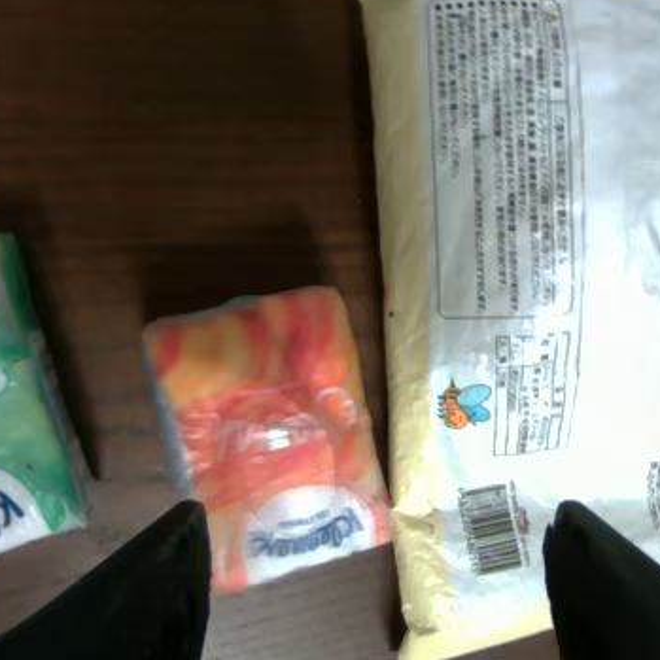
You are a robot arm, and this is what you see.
* **the orange tissue pack at (252,360) real-world length:** 0.071 m.
* **the orange tissue pack at (252,360) distance from the barcode strip at (485,505):** 0.084 m.
* **the barcode strip at (485,505) major axis length:** 0.025 m.
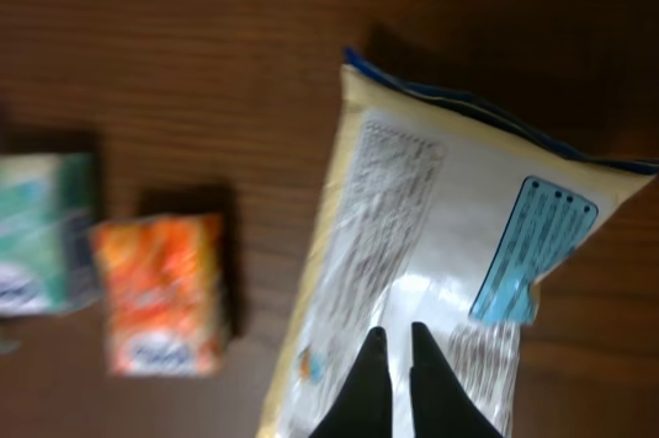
* **the orange pack at (155,255) real-world length:** 0.074 m.
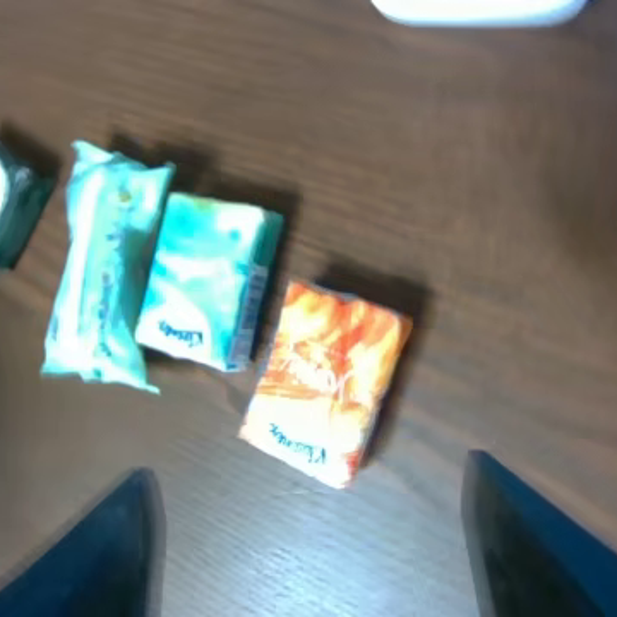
* **the orange packet at (340,341) real-world length:** 0.071 m.
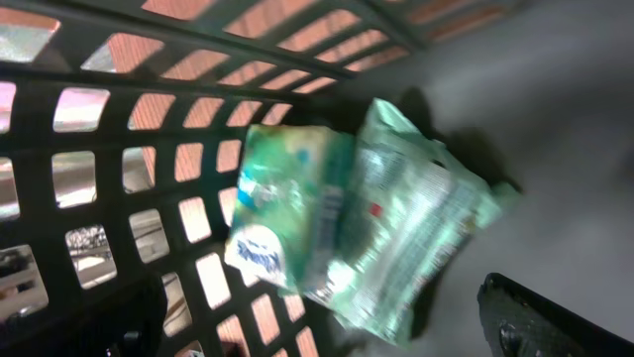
* **the green packet at (298,157) real-world length:** 0.070 m.
